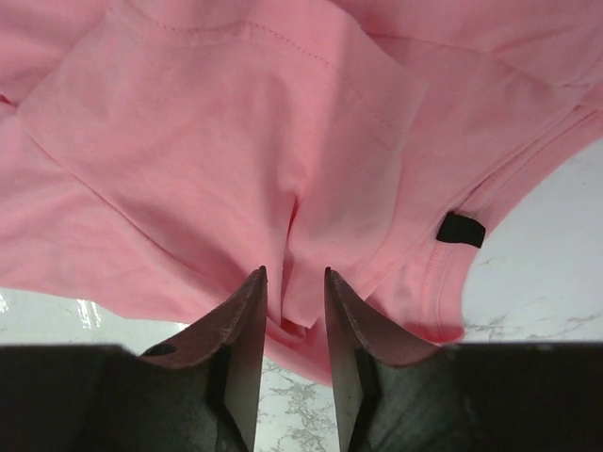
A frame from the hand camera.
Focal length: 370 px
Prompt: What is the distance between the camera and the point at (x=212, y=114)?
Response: Close to 14.7 cm.

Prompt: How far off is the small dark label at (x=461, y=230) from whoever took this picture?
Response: That's 17.7 cm.

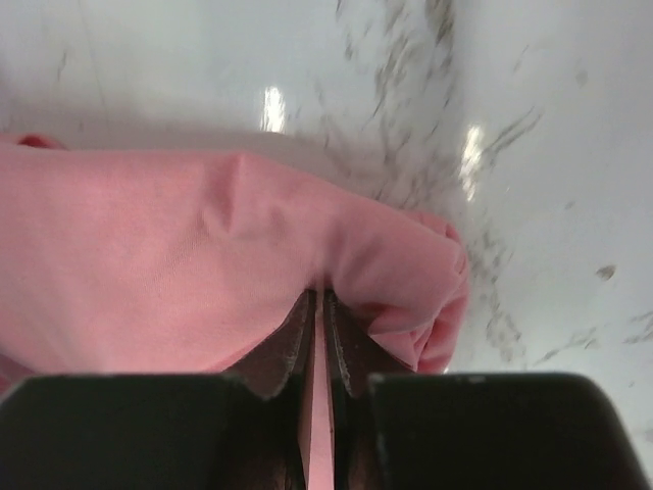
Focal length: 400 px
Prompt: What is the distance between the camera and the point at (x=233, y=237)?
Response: Close to 13.5 cm.

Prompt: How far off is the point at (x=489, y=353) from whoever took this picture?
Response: That's 15.2 cm.

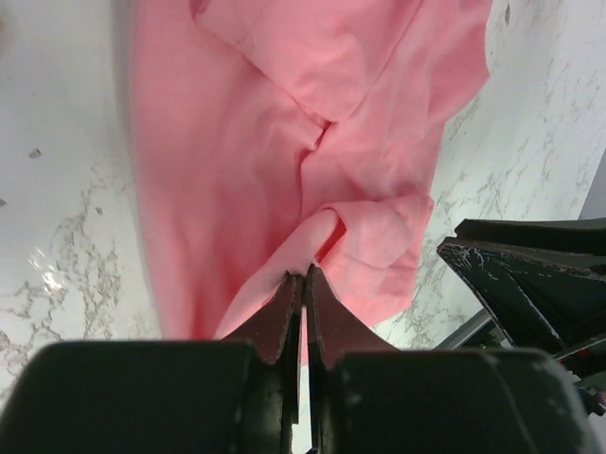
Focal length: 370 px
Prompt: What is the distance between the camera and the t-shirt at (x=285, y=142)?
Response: Close to 18.8 cm.

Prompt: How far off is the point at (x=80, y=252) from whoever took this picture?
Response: That's 16.2 cm.

